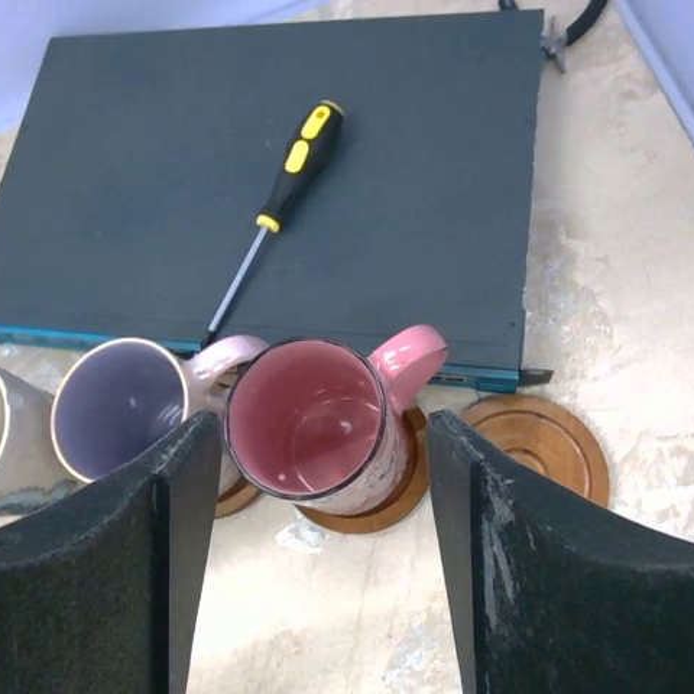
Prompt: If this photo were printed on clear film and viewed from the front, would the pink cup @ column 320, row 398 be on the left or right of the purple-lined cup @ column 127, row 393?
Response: Right

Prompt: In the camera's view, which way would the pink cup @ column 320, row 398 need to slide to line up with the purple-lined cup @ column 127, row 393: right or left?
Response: Left

